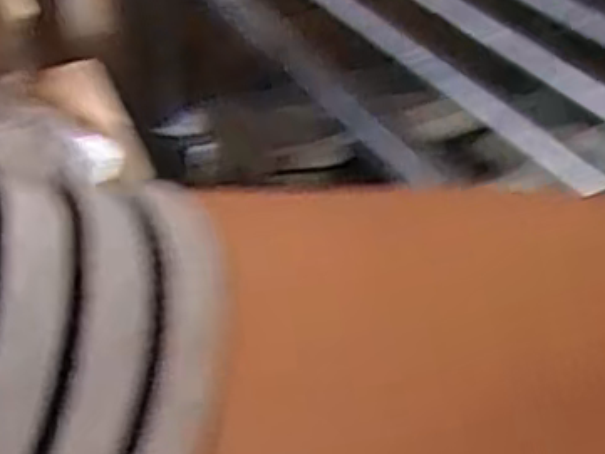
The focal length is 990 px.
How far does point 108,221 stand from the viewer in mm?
192

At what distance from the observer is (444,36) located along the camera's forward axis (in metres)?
0.860

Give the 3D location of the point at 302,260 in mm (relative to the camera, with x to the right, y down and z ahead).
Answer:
(0, 7, 201)

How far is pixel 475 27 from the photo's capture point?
0.848 meters

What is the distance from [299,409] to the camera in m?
0.198

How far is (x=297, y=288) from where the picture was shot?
199mm

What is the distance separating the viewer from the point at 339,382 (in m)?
0.197

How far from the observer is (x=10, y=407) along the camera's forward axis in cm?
16.7

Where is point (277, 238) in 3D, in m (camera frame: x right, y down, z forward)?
(-0.005, 0.002, 0.206)

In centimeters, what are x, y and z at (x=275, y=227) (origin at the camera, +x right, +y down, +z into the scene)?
(-0.5, 0.0, 20.9)

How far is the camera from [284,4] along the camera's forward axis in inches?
35.78

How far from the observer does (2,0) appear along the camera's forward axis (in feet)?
2.927
